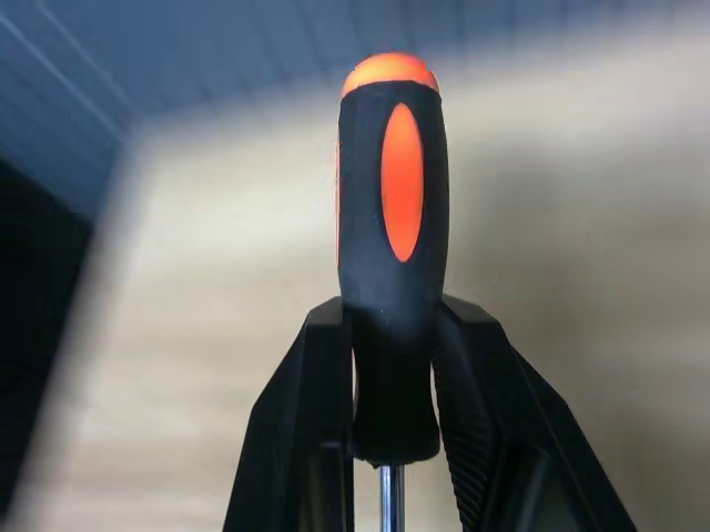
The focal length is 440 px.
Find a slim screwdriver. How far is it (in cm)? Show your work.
Pixel: (394, 212)
Opposite edges: (342, 292), (442, 292)
Size in pixels = 442 - 342 = 100 px
Actual size ≈ 2.0 cm
Depth = focal length × actual size / size in pixels = 440 × 2.0 / 100 = 8.8 cm
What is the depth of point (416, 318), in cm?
8.6
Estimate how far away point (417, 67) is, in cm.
9.1
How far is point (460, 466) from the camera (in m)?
0.075
